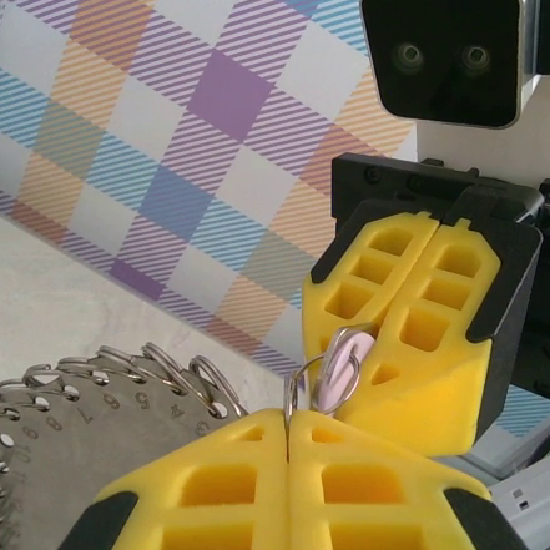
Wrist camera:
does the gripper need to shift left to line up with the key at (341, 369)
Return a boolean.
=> false
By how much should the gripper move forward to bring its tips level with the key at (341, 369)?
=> about 1.6 cm
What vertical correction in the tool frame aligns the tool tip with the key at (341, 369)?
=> up 0.3 cm
